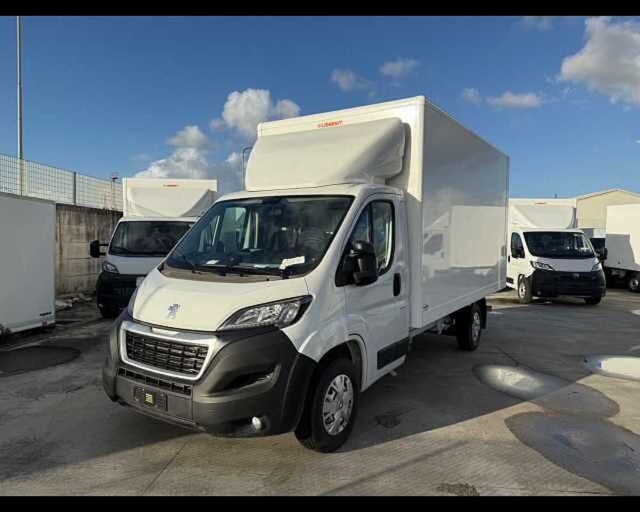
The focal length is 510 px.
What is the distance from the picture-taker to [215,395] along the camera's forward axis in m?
3.51

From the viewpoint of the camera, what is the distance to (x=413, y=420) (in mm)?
4941

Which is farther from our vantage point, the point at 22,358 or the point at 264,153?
the point at 22,358

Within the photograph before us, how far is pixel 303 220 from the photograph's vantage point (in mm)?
4508

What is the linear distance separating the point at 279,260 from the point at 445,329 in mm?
4233

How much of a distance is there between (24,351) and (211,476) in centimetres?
524

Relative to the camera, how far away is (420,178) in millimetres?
5188

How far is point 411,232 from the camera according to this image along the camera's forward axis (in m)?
5.22

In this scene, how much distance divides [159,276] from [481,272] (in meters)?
5.14

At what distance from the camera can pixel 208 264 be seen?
4.40 meters

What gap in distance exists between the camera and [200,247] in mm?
4703

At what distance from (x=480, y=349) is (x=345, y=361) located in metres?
4.69

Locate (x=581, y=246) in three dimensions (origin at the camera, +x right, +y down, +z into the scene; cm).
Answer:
(726, -26, 1420)

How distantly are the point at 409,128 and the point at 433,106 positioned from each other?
45 cm

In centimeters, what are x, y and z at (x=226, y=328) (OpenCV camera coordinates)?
(-66, 51, 361)

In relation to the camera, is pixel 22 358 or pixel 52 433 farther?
pixel 22 358

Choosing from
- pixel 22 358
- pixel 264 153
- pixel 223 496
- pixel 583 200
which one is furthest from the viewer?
pixel 583 200

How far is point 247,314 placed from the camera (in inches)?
144

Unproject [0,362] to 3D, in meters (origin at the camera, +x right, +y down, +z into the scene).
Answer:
(-4.31, 1.44, 6.90)

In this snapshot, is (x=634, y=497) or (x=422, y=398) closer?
(x=634, y=497)

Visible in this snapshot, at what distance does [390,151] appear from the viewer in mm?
5062

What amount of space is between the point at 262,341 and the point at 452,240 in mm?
3520

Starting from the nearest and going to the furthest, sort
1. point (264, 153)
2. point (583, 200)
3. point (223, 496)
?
point (223, 496)
point (264, 153)
point (583, 200)
